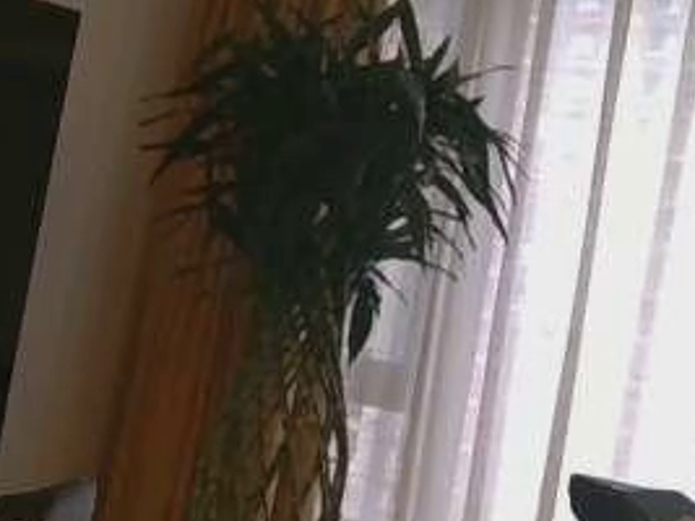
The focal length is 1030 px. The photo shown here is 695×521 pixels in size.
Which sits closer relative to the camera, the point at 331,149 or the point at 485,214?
the point at 331,149

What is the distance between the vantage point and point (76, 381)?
8.681ft

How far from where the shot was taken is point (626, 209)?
2.538 m

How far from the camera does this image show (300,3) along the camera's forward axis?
2.734 metres

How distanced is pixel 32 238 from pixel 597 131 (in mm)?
1396

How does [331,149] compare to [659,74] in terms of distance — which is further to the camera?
[659,74]

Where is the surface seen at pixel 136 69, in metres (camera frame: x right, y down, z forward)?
(-0.561, -0.507, 2.682)

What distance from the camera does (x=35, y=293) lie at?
2.450m

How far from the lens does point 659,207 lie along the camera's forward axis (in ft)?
8.226

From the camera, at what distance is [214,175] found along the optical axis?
2.144 m

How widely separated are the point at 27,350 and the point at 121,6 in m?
0.901

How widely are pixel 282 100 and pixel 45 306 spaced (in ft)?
3.047

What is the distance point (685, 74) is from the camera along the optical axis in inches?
99.80

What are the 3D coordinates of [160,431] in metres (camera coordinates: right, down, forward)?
(-0.507, 0.457, 2.733)

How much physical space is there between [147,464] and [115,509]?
0.144m

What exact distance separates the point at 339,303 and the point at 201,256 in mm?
802

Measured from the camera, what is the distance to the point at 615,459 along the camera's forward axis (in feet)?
8.011

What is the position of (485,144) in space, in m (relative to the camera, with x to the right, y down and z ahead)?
(0.274, -0.234, 2.090)

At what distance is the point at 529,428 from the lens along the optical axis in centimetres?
254.2

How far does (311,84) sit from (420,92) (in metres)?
0.237
